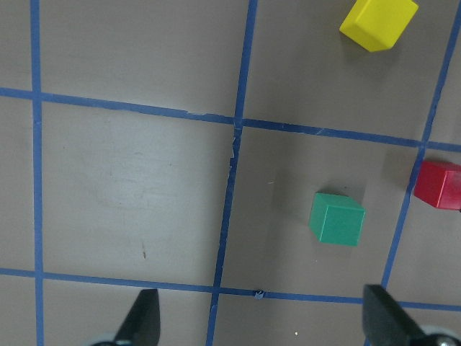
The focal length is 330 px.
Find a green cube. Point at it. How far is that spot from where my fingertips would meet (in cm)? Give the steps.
Where the fingertips would meet: at (258, 294), depth ≈ 16.0 cm
Green cube: at (336, 215), depth ≈ 39.8 cm
Forward = object depth - fingertip depth = 39.8 - 16.0 = 23.8 cm
Right of the fingertips ≈ 11.2 cm
Down from the fingertips ≈ -0.8 cm
Straight-line distance = √(forward² + right² + down²) = √(23.8² + 11.2² + (-0.8)²) = 26.3 cm
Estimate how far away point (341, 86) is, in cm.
40.8
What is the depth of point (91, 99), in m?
0.398
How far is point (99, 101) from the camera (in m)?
0.399
